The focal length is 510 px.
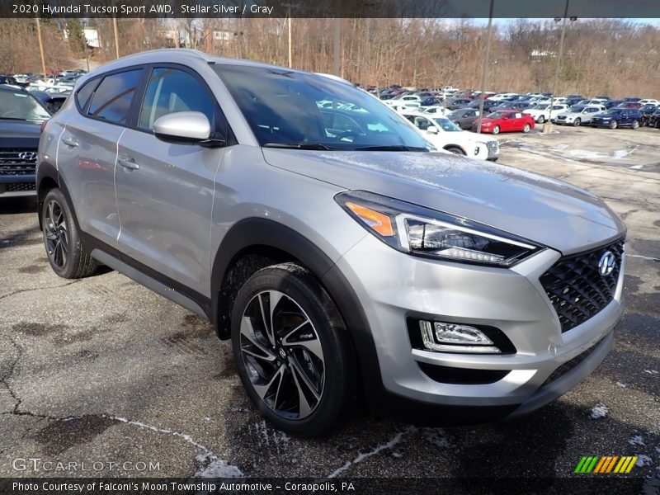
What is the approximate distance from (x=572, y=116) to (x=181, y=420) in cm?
4344

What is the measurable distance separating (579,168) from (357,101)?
14.5 m

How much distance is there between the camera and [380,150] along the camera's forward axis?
2871 mm

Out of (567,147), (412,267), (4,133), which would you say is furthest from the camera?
(567,147)

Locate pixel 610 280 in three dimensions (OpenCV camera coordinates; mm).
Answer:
(1298, 155, 2348)

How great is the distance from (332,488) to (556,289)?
121 cm

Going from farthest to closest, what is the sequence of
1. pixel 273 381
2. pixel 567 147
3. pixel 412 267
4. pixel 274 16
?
pixel 274 16
pixel 567 147
pixel 273 381
pixel 412 267

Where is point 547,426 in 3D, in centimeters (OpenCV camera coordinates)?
(109, 90, 255)

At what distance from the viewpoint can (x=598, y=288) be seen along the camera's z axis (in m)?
2.21

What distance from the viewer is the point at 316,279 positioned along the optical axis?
213 centimetres

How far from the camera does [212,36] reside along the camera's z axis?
42.4m

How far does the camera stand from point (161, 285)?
3.08 meters

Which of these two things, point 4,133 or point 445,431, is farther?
point 4,133

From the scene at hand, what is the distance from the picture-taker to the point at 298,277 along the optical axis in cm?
214

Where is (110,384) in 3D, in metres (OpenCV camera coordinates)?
(-1.20, 0.75, 2.78)

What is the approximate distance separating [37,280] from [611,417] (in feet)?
14.5

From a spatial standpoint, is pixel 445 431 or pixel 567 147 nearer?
pixel 445 431

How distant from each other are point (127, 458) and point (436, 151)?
8.07 feet

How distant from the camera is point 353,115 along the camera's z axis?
3.29 metres

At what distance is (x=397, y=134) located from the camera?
333cm

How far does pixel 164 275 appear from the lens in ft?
9.82

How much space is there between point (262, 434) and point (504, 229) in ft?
4.78

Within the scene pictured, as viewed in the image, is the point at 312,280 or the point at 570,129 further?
the point at 570,129
